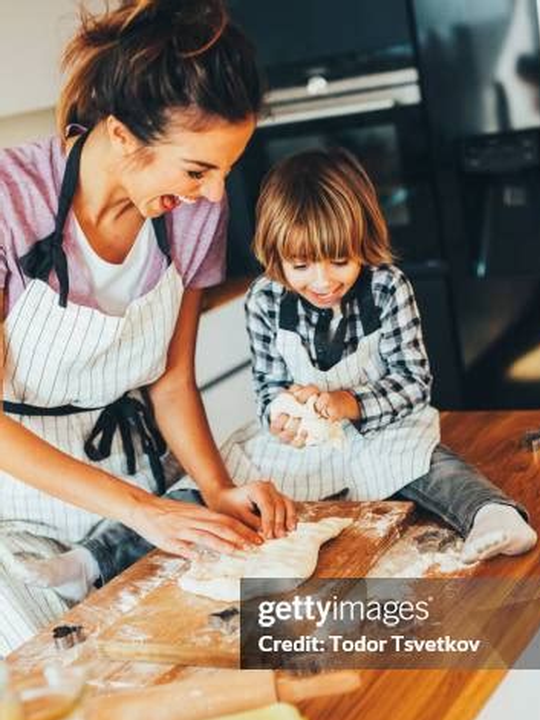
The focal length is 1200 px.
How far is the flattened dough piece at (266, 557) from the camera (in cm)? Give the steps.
Edges: (178, 585), (350, 524)
Real span ≈ 20.6 cm
Span in pixels = sqrt((350 - 178)^2 + (585 - 524)^2) = 182 px
Depth = focal length * real span / span in pixels = 1200 * 20.6 / 182 = 135.8 cm
